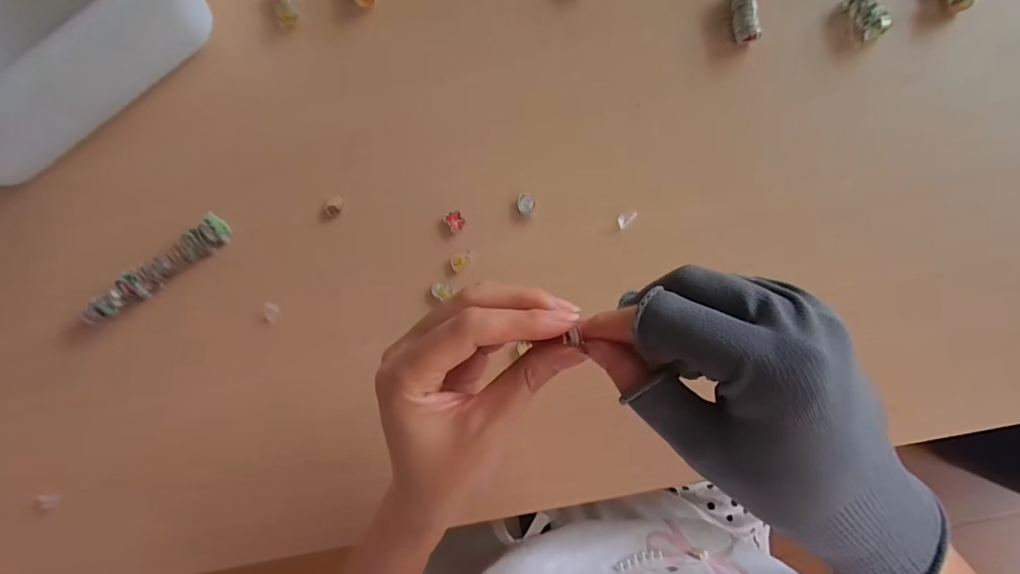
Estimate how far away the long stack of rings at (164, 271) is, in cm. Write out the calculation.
Edge pixels: (84, 321), (226, 222)
Actual span ≈ 11.9 cm
Apparent span = √((226 - 84)² + (321 - 222)²) = 173 px
Focal length ≈ 450 px
Depth = focal length × actual span / apparent span = 450 × 11.9 / 173 = 31.0 cm
